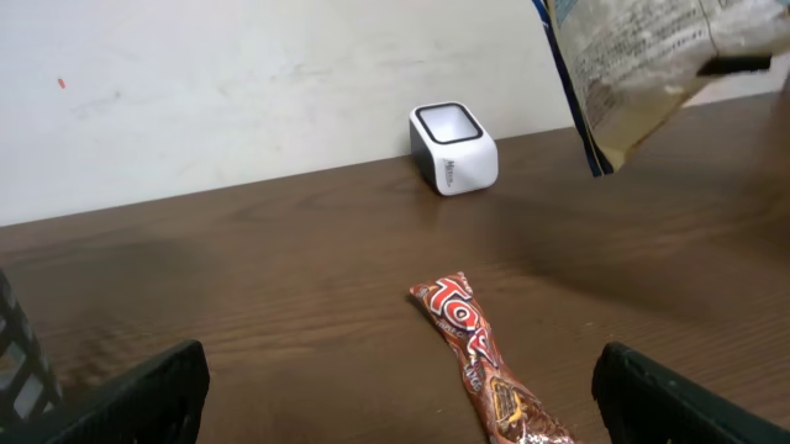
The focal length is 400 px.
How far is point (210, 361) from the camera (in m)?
0.312
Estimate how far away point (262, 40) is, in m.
0.511
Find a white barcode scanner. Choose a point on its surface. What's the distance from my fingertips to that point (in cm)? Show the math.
Where the fingertips would meet: pixel (394, 364), depth: about 9.5 cm
White barcode scanner: pixel (453, 147), depth: about 49.6 cm
Ahead = object depth - fingertip depth = 49.6 - 9.5 = 40.1 cm
Right of the fingertips: about 6.9 cm
Down from the fingertips: about -12.7 cm
Distance = sqrt(ahead^2 + right^2 + down^2) = sqrt(40.1^2 + 6.9^2 + (-12.7)^2) = 42.6 cm
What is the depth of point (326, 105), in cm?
57.1
